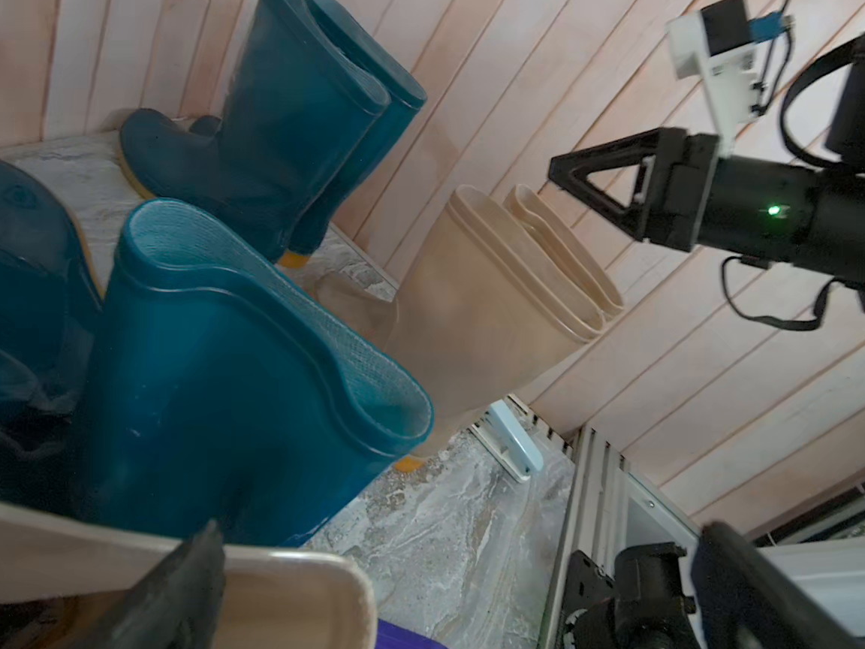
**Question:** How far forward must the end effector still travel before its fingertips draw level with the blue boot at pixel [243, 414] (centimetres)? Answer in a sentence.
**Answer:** The fingertips would draw level with the blue boot at pixel [243, 414] after a forward move of 12 centimeters.

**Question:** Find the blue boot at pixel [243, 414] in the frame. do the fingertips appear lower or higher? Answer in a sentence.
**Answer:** The fingertips are lower in the frame.

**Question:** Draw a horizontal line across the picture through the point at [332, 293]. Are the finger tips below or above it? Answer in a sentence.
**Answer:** The finger tips appear below the point at [332, 293] in the picture.

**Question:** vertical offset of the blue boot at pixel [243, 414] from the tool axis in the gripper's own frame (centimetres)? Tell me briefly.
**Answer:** Move the gripper 8 centimeters down.

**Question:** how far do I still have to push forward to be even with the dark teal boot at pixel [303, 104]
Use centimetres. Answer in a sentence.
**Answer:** Ignoring sideways offset, the dark teal boot at pixel [303, 104] is ahead of the fingertips along the gripper's pointing direction by 41 centimeters.

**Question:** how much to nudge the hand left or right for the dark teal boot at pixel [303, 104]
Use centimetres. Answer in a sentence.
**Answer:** The lateral offset of the dark teal boot at pixel [303, 104] from the gripper fingertips is 14 centimeters to the left.

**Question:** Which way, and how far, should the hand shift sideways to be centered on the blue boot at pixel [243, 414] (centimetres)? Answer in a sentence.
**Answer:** Measured sideways from the fingers, the position of the blue boot at pixel [243, 414] is 10 centimeters to the left.

